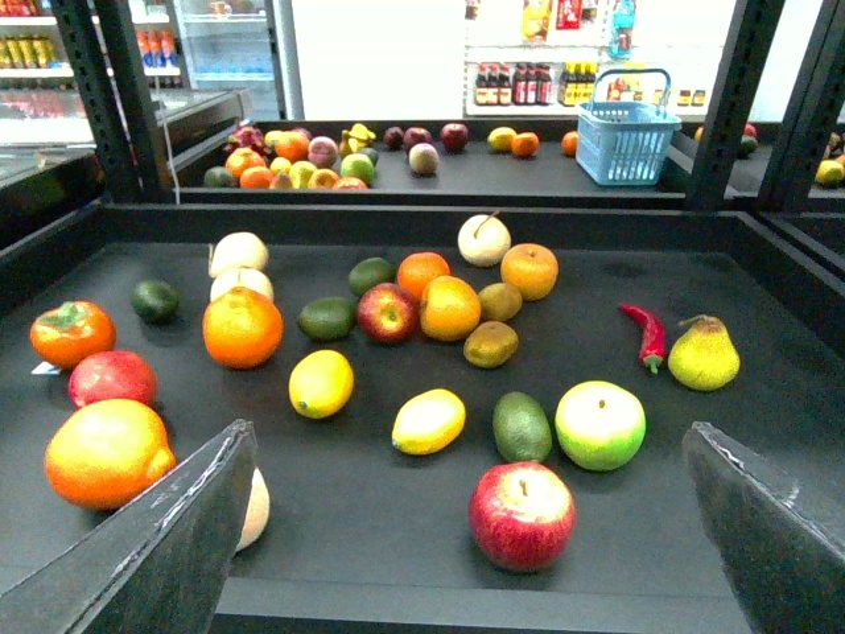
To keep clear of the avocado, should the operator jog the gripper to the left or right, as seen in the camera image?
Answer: left
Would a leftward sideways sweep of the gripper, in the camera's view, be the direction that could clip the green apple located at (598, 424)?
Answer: no
